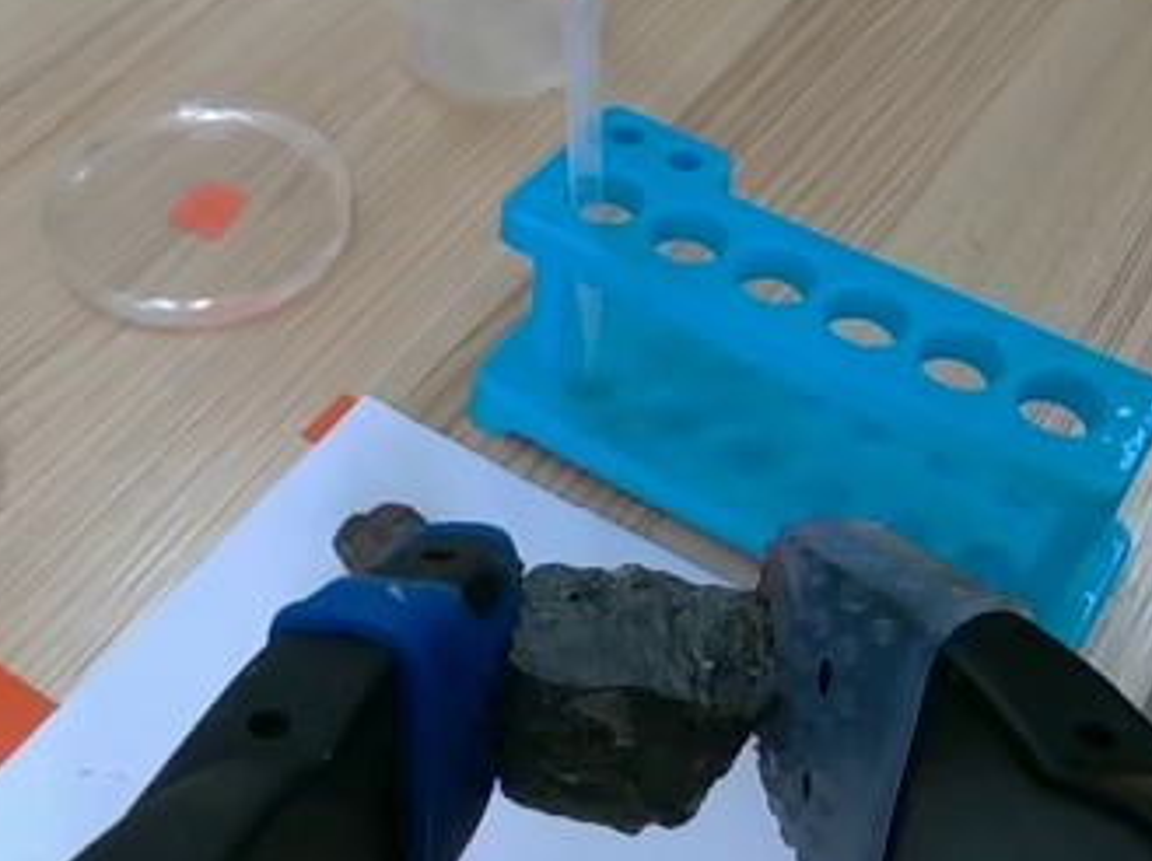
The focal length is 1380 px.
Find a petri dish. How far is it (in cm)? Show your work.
Pixel: (190, 222)
Opposite edges: (64, 276), (341, 160)
Size in the image = sqrt((341 - 64)^2 + (276 - 160)^2) = 300 px
Actual size: about 9.2 cm
Depth = focal length * actual size / size in the image = 1380 * 9.2 / 300 = 42.3 cm
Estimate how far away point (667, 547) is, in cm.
34.7
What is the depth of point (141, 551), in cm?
34.7
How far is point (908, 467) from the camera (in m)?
0.34
